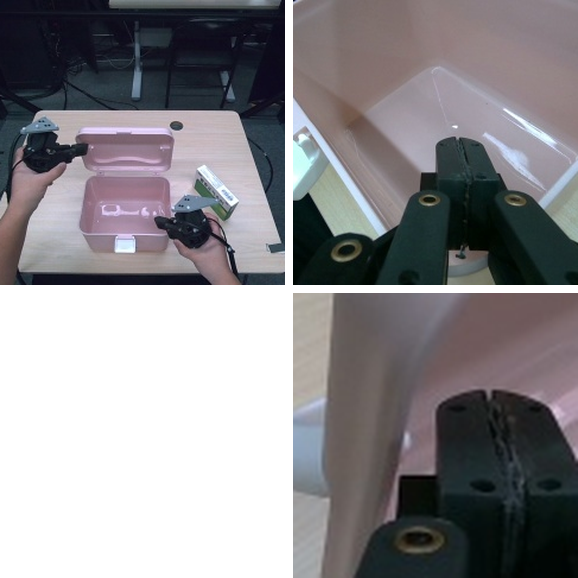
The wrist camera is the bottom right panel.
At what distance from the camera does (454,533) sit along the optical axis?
7.4cm

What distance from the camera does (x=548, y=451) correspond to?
0.093 metres

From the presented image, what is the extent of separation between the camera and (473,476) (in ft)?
0.282

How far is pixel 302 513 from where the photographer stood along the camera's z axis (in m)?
0.365

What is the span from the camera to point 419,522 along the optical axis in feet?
0.249
